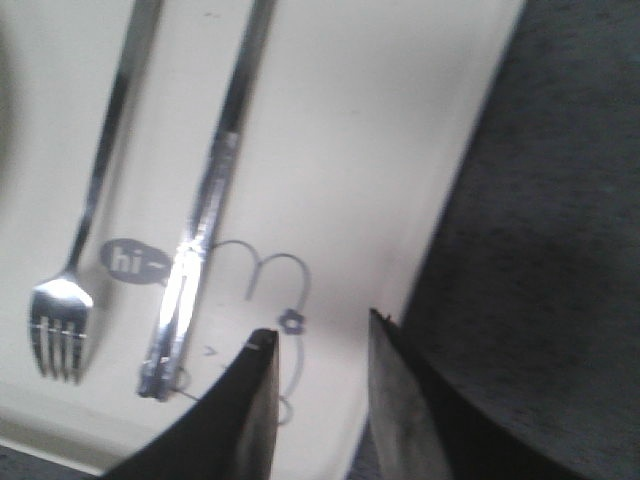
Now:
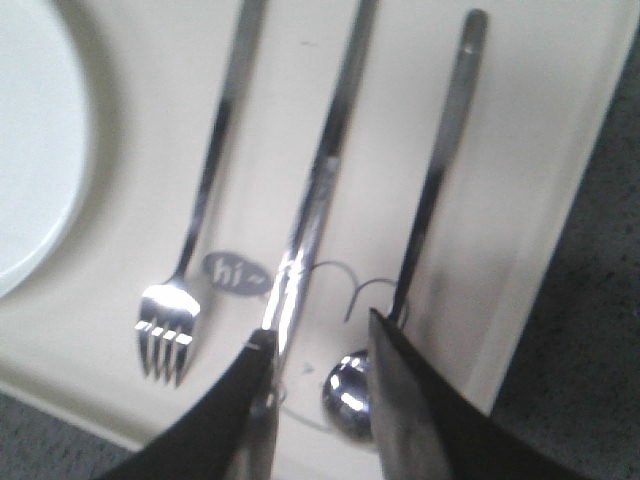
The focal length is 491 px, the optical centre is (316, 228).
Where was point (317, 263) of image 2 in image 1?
[217, 243]
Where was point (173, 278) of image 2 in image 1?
[64, 272]
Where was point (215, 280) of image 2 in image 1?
[113, 269]
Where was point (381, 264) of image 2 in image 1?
[283, 239]
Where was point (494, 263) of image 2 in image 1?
[389, 230]
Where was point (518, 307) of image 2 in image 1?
[413, 271]
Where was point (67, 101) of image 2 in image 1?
out of view
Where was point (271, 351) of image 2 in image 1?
on the gripper
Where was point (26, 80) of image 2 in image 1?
out of view
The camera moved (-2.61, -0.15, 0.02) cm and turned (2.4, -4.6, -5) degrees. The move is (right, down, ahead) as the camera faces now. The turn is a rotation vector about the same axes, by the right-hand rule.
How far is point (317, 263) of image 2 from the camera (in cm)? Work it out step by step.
Match in image 1: (217, 243)
Lens distortion: small
Corrected for the turn = (217, 243) rotated by (-2.4, 4.6, 5) degrees = (255, 256)
Parallax in x = 255 − 317 = -62 px
Pixels from centre = 255 − 316 = -61 px
Depth = (focal length × move right − pixels from centre × move ahead) / parallax = (491 × (-2.61) − (-61) × 0.02) / (-62) = (-1281.51 − (-1.22)) / (-62) = -1280.29 / (-62) = 20.6 cm
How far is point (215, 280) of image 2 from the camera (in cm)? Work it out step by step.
Match in image 1: (113, 269)
Lens distortion: small
Corrected for the turn = (113, 269) rotated by (-2.4, 4.6, 5) degrees = (154, 273)
Parallax in x = 154 − 215 = -61 px
Pixels from centre = 154 − 316 = -162 px
Depth = (focal length × move right − pixels from centre × move ahead) / parallax = (491 × (-2.61) − (-162) × 0.02) / (-61) = (-1281.51 − (-3.24)) / (-61) = -1278.27 / (-61) = 21.0 cm
